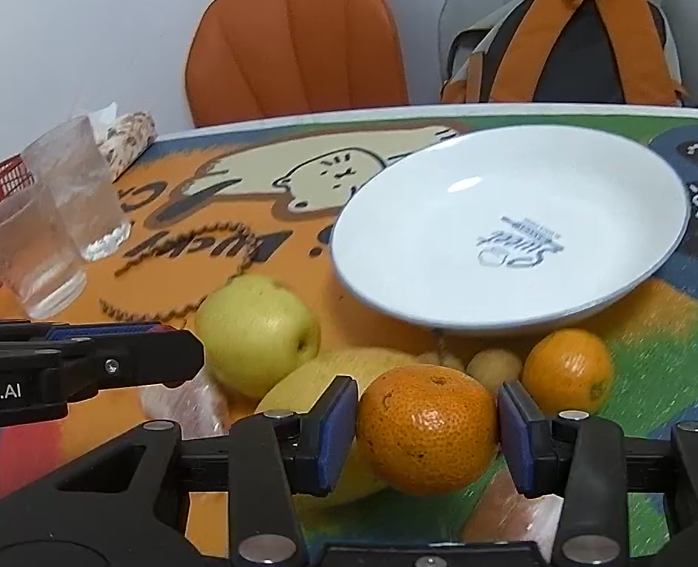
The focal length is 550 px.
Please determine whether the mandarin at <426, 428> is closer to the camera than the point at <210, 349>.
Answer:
Yes.
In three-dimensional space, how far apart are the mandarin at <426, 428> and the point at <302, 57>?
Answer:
1145 mm
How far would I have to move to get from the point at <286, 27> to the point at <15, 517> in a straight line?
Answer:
That's roughly 1213 mm.
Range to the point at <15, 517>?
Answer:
That's 59 mm.
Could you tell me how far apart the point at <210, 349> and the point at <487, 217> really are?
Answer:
About 195 mm.
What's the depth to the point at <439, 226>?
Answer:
It's about 355 mm away.
